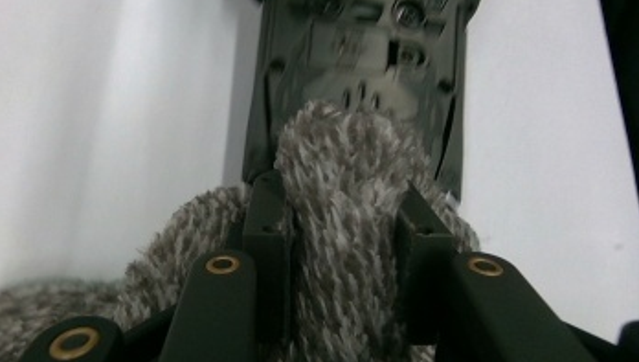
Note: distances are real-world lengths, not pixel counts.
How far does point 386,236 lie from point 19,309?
0.090 m

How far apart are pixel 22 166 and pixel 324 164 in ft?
0.387

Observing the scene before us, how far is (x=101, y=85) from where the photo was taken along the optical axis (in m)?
0.145

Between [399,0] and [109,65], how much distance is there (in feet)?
0.357

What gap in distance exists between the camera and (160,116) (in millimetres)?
146

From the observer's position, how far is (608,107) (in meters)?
0.178

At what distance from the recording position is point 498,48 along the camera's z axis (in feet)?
0.580

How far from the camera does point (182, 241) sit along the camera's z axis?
8.8 cm

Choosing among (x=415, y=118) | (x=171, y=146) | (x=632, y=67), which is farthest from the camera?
(x=632, y=67)

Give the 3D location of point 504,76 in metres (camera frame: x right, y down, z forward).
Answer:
(0.078, -0.045, 0.174)

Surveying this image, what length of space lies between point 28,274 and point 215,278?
0.337 feet

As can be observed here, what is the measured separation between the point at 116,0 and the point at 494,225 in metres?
0.174

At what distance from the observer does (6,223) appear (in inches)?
5.09

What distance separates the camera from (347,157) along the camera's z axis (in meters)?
0.083

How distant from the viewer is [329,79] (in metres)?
0.122

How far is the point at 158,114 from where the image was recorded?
0.146 meters

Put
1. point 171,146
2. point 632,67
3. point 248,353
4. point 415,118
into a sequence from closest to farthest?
point 248,353
point 415,118
point 171,146
point 632,67

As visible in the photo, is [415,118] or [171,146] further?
[171,146]

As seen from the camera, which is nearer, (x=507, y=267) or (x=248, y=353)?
(x=248, y=353)

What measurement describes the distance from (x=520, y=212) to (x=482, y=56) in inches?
2.67

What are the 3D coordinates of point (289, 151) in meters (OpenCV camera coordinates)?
(-0.007, -0.006, 0.086)

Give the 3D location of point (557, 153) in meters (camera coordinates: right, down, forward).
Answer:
(0.097, -0.011, 0.169)

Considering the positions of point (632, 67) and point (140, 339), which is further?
point (632, 67)
